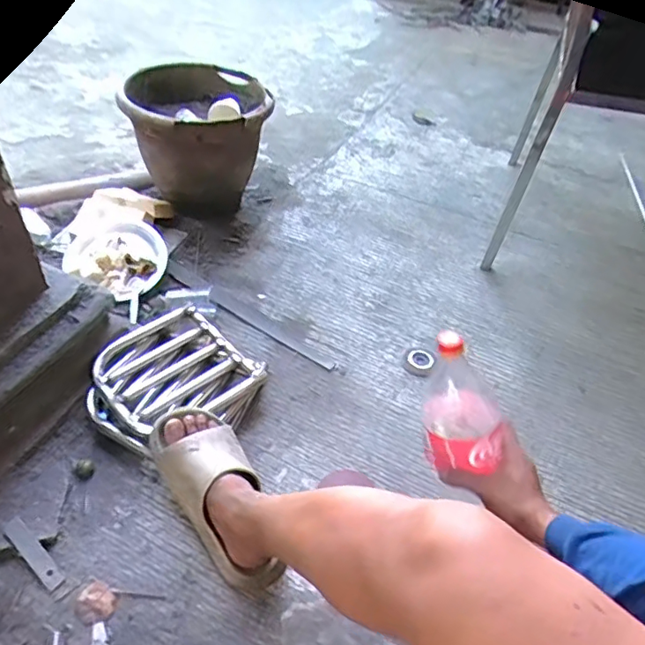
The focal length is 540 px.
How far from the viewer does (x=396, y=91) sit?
6.680 ft

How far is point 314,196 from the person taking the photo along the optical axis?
1.51 m

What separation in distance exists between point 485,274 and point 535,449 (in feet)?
1.65

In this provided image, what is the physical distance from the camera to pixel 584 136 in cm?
173.7

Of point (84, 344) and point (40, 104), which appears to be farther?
point (40, 104)

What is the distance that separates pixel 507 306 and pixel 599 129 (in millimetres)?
888

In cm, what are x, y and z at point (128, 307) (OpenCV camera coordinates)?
(-39.7, -3.0, 109.9)

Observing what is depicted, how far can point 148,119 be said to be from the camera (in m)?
1.14

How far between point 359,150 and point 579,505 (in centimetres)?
122.3

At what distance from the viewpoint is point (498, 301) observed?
49.42 inches

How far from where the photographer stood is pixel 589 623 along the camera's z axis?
0.33 meters

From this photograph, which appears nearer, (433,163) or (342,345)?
(342,345)

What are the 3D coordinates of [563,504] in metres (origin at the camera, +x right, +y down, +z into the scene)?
(0.412, 0.311, 0.918)

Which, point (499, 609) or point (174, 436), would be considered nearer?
point (499, 609)

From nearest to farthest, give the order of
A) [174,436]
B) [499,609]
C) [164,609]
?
1. [499,609]
2. [164,609]
3. [174,436]

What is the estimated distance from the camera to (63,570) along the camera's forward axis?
77.0 centimetres

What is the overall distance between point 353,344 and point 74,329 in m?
0.53

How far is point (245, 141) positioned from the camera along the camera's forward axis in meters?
1.24

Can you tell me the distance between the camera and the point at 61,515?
81.7 centimetres

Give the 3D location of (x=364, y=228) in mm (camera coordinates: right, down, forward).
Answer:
(111, -248, 1422)

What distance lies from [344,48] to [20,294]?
2011 mm

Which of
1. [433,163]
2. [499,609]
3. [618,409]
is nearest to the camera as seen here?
[499,609]

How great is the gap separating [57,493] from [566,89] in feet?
3.64
